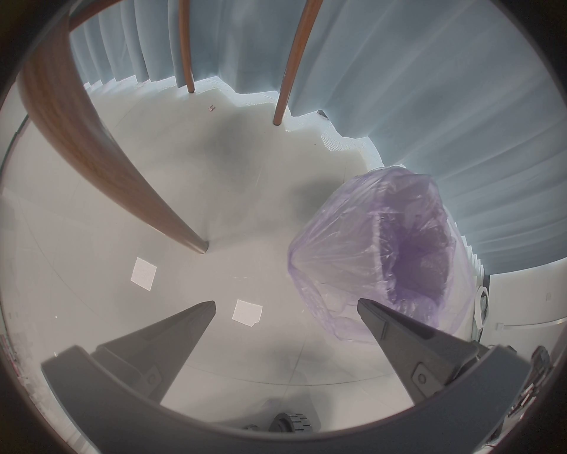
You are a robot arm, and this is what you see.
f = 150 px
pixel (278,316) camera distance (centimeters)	33.1
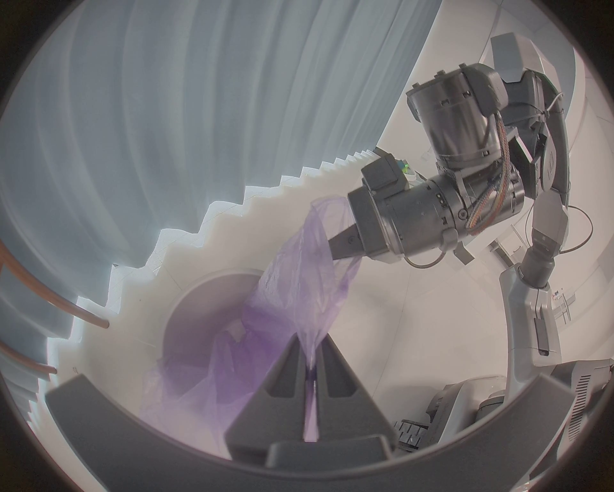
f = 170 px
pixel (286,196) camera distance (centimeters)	80.5
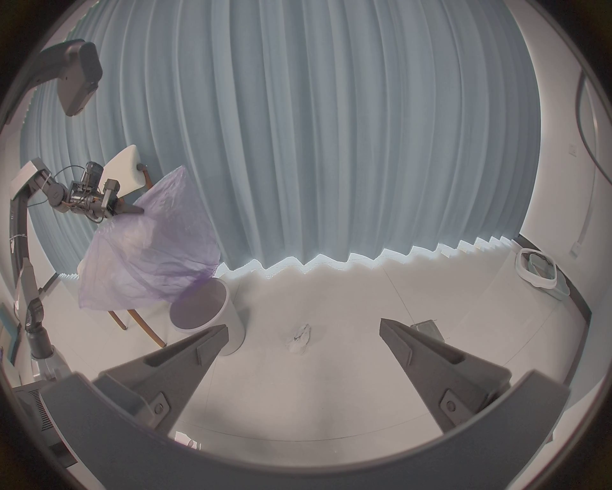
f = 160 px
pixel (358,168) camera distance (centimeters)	66.6
